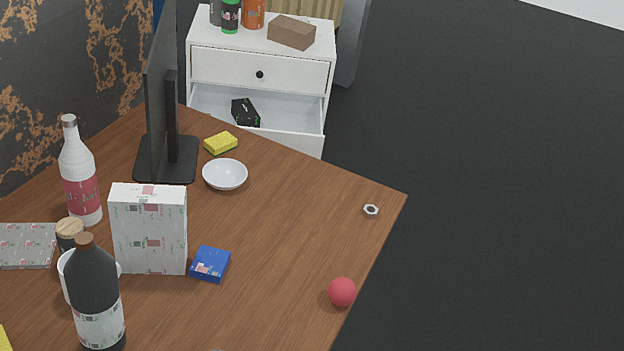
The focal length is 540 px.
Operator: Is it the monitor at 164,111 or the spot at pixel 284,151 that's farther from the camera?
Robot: spot at pixel 284,151
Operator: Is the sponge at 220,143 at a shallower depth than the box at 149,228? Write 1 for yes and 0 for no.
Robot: 0
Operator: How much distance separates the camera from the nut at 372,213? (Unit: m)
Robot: 1.49
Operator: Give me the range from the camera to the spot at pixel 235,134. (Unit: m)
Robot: 1.71
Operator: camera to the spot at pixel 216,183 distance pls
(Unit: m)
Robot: 1.52
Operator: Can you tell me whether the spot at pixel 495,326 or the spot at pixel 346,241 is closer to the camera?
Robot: spot at pixel 346,241
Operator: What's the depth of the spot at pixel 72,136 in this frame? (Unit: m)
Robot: 1.19
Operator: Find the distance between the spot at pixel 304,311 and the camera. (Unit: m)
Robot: 1.24
